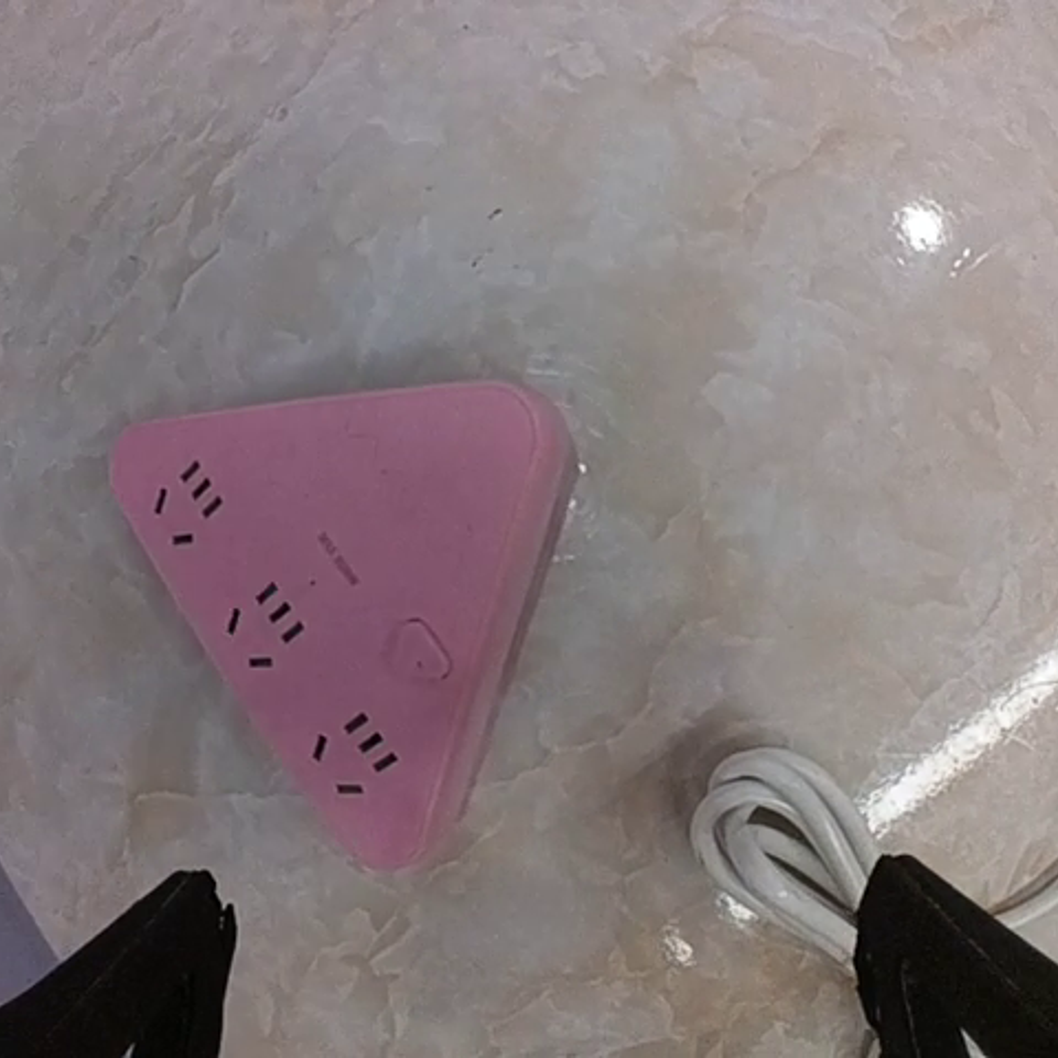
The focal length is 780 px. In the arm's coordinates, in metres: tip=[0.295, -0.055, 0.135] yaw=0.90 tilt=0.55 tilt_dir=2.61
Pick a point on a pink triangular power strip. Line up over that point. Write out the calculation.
Pink triangular power strip: at (349, 549)
Going straight down, the gripper lands at: (575, 739)
Gap right in the image ≈ -0.054 m
Gap up in the image ≈ 0.055 m
Image right, in the arm's axes = (cos(yaw), sin(yaw)) = (cos(0.90), sin(0.90)) = (0.622, 0.783)
Image up, in the arm's axes = (-sin(yaw), cos(yaw)) = (-0.783, 0.622)
Move = gap right · image right + gap up · image up = -0.054 · (0.622, 0.783) + 0.055 · (-0.783, 0.622) = (-0.077, -0.008) m
Target = tip + move = (0.295, -0.055) + (-0.077, -0.008) = (0.218, -0.063) m
Length of the move = √((-0.077)² + (-0.008)²) = 0.077 m
Lined up before the move (within 0.02 m)? 0.077 ≥ 0.02, so no
